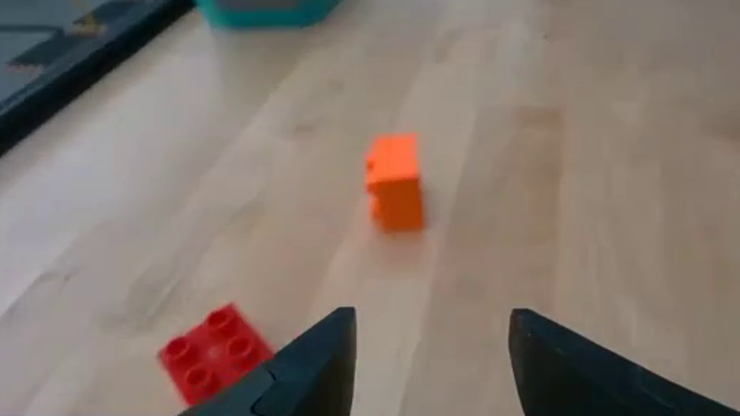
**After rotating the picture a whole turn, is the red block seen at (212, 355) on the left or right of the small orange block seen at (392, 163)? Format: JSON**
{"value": "left"}

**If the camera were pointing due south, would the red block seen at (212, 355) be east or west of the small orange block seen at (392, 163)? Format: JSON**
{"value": "east"}

